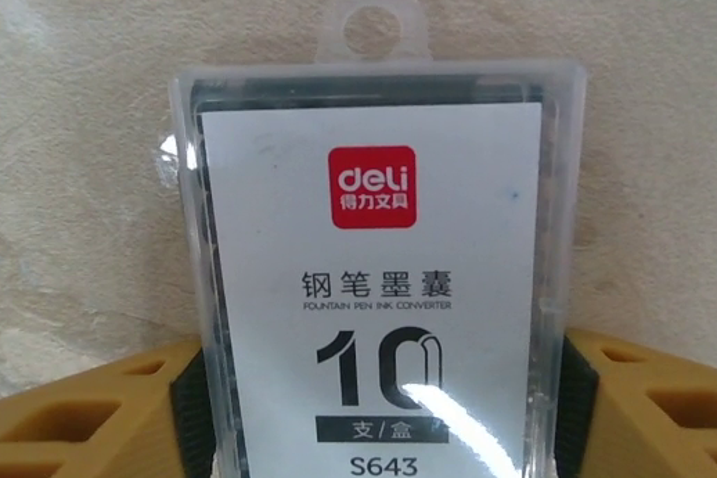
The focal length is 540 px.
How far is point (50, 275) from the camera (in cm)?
9.4
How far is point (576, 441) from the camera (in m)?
0.080
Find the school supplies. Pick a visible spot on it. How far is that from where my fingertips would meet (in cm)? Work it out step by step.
Where the fingertips would meet: pixel (384, 366), depth ~ 9.3 cm
School supplies: pixel (375, 248), depth ~ 7.6 cm
Ahead = object depth - fingertip depth = 7.6 - 9.3 = -1.7 cm
Right of the fingertips ~ -0.2 cm
Down from the fingertips ~ -2.3 cm
Straight-line distance = sqrt(ahead**2 + right**2 + down**2) = sqrt((-1.7)**2 + (-0.2)**2 + (-2.3)**2) = 2.9 cm
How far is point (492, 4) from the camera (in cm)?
7.7
